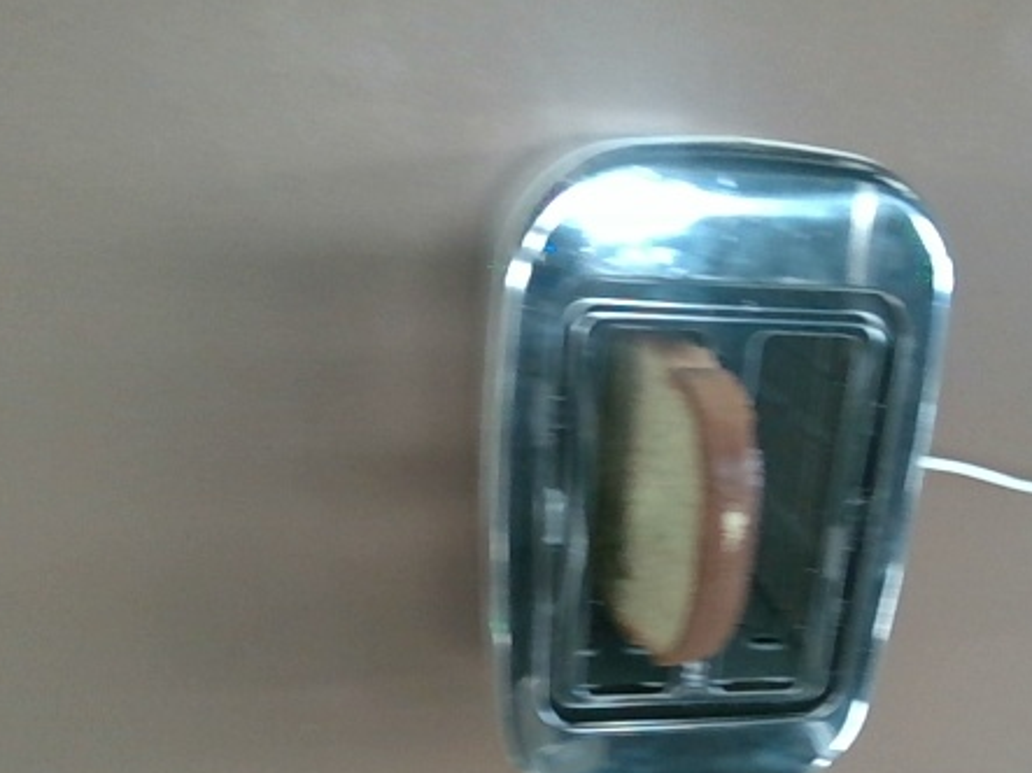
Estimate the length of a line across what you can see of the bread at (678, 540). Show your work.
Real size ≈ 10.5 cm
Edge pixels: (674, 662), (685, 344)
Size in the image = √((685 − 674)² + (662 − 344)²) = 318 px
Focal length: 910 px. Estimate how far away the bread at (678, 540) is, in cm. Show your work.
Depth = focal length × real size ÷ size in the image = 910 × 10.5 ÷ 318 = 30.0 cm
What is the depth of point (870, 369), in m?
0.31
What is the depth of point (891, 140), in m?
0.46
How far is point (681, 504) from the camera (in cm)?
28.0
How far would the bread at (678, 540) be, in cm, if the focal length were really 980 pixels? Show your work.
Depth = focal length × real size ÷ size in the image = 980 × 10.5 ÷ 318 = 32.4 cm
